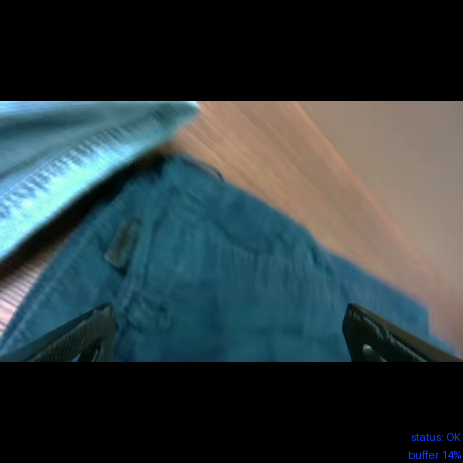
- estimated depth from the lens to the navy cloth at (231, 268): 220 mm
